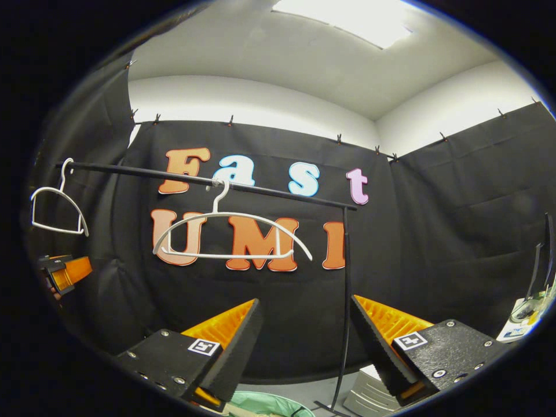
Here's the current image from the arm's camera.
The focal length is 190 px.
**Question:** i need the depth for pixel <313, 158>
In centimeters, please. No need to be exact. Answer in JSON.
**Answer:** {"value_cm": 122}

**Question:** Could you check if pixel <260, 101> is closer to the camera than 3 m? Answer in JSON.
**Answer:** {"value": true}

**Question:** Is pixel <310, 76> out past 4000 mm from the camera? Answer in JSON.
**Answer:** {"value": false}

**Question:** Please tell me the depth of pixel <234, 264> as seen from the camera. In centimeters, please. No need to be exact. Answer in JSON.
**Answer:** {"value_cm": 89}

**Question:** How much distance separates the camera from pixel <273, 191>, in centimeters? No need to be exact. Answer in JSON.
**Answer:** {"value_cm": 48}

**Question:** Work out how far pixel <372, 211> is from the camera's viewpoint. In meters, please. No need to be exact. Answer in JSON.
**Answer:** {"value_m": 1.23}

